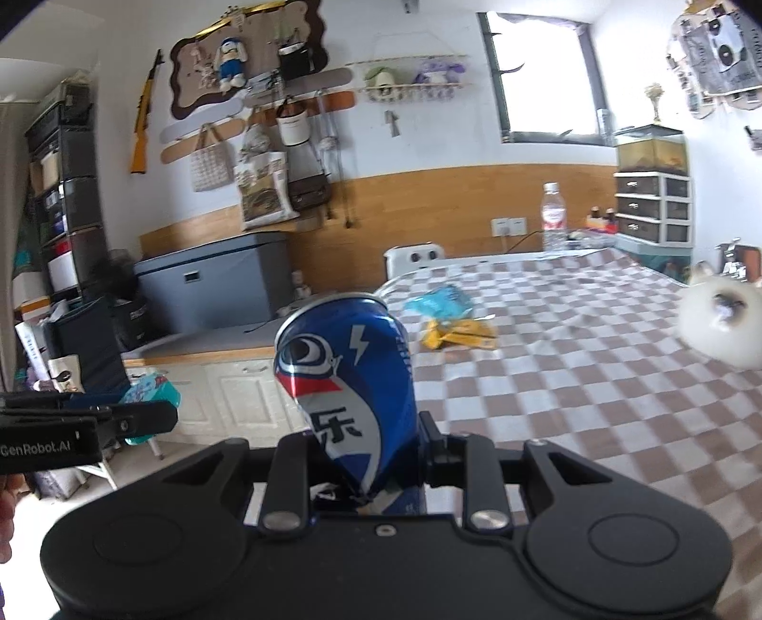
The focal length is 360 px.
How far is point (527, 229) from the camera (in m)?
1.576
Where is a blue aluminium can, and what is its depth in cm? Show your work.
Location: (342, 356)
Opposite edges: (304, 413), (414, 399)
Apparent span = sqrt((414 - 304)^2 + (413 - 399)^2) = 111 px
True span: about 3.1 cm
Depth = focal length * true span / apparent span = 360 * 3.1 / 111 = 10.1 cm
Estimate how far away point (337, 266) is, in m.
1.717
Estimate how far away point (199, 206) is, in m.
1.651
